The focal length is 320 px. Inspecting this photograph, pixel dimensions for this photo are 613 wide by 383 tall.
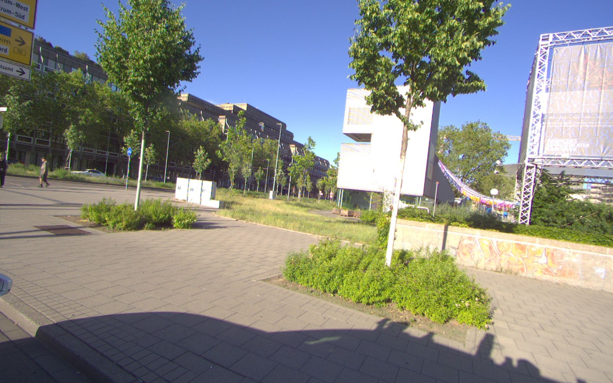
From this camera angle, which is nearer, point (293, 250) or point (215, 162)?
point (293, 250)

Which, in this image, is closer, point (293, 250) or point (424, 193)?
point (293, 250)

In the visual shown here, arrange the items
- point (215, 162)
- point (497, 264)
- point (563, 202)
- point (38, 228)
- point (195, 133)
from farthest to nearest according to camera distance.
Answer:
point (215, 162), point (195, 133), point (563, 202), point (497, 264), point (38, 228)

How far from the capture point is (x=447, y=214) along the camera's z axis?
14.7 m

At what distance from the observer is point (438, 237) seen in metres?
8.39

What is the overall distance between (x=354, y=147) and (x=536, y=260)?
28.6m

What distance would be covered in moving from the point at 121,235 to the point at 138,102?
379cm

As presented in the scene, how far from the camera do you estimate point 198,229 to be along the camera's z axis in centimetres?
894

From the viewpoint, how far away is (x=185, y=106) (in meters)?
9.35

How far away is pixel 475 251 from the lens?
795 cm

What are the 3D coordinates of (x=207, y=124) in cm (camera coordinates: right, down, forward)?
(-2491, -1807, 7820)

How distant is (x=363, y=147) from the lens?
3459 cm

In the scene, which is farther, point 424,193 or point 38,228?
point 424,193

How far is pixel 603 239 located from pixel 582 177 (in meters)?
6.93

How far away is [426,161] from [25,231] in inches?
1204

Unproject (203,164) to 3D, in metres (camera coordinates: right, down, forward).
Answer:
(-13.97, -4.59, 42.16)

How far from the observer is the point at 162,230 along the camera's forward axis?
8092 millimetres

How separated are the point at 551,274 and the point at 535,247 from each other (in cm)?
63

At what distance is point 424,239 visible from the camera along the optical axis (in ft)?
28.1

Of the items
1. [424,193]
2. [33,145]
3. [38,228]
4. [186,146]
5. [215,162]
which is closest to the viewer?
[38,228]

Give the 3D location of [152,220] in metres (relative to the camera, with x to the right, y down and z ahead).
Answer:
(-4.07, 0.51, 8.25)

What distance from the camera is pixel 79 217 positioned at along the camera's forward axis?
28.7ft

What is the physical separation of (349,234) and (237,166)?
56.7 ft
